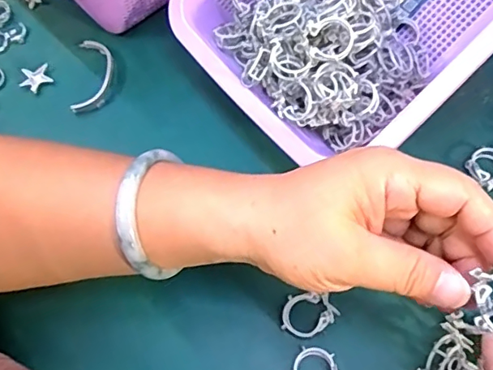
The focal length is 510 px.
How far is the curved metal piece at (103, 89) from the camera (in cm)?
38.8
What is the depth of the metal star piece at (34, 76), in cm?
39.3
